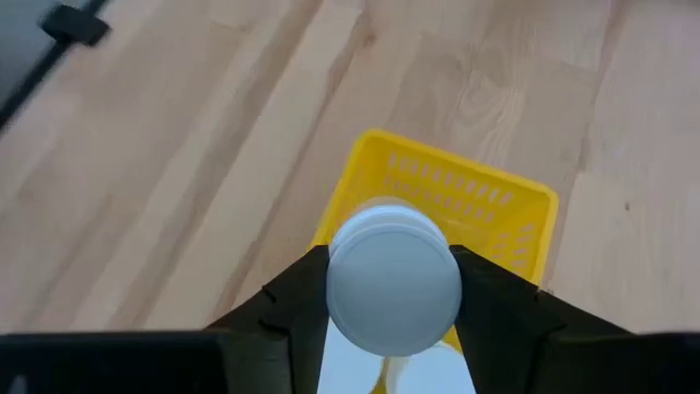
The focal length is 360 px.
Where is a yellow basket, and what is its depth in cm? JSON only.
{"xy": [492, 208], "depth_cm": 21.6}
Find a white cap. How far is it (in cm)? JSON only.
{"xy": [392, 280], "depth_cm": 9.2}
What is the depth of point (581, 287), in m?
0.23
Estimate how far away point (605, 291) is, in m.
0.22
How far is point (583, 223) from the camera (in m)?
0.24
